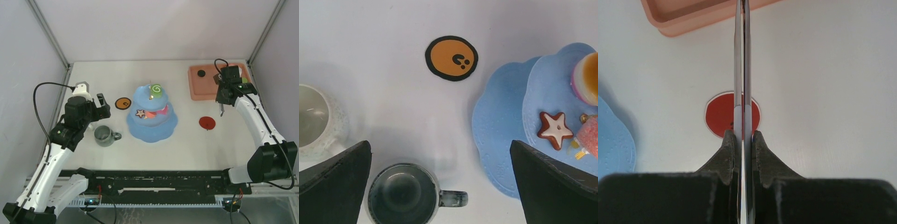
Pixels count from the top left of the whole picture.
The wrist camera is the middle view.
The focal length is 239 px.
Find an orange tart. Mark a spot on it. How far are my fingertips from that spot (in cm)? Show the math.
Where the fingertips would meet: at (440, 146), depth: about 14.9 cm
Orange tart: at (593, 78), depth: about 28.9 cm
Ahead = object depth - fingertip depth = 28.9 - 14.9 = 14.0 cm
Right of the fingertips: about 18.7 cm
Down from the fingertips: about -6.6 cm
Straight-line distance = sqrt(ahead^2 + right^2 + down^2) = sqrt(14.0^2 + 18.7^2 + (-6.6)^2) = 24.3 cm
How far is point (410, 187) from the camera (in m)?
0.343
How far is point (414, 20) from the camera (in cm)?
40.4
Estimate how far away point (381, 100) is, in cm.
36.8
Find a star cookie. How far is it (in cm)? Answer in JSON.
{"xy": [555, 129], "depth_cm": 29.0}
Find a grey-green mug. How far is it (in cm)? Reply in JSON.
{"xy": [402, 198], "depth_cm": 34.0}
